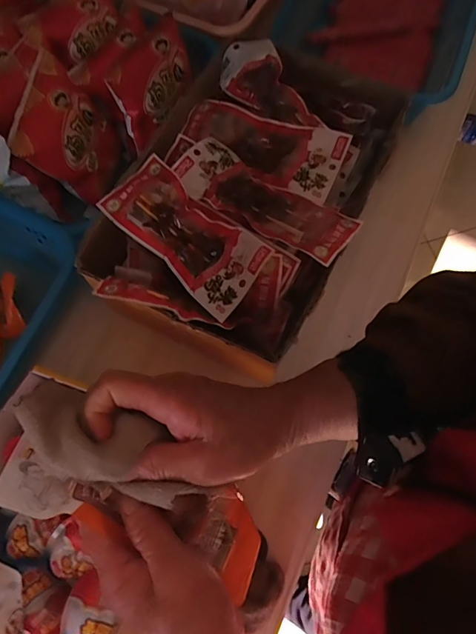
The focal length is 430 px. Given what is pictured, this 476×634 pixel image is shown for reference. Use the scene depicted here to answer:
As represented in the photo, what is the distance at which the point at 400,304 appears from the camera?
0.330 m

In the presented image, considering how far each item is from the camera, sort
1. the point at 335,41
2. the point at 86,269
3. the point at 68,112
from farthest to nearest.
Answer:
1. the point at 335,41
2. the point at 68,112
3. the point at 86,269

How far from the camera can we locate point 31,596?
351 mm

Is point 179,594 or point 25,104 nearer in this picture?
point 179,594

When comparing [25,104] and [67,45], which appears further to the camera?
[67,45]

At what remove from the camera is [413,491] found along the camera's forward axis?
26.3 cm

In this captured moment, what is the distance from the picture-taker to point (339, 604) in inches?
9.58

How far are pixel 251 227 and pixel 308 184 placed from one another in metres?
0.087

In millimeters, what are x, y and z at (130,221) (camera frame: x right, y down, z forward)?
(-110, -98, 434)

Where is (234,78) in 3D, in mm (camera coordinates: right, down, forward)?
(-4, -282, 503)

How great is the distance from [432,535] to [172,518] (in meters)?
0.158

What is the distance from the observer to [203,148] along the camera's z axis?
0.460 metres

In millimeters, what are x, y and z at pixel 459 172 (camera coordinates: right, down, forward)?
(664, -432, 1280)

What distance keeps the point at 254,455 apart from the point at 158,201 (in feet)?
0.940

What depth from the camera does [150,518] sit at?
275 mm

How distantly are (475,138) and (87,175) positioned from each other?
809mm

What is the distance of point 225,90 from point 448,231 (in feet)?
3.814

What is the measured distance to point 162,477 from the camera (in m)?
0.275

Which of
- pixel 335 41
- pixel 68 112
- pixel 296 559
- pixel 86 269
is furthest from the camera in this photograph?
pixel 296 559

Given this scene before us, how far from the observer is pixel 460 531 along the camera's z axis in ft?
0.691

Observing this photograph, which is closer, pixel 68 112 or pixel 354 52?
pixel 68 112

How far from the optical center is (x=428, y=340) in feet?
0.979

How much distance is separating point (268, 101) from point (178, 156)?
121 mm
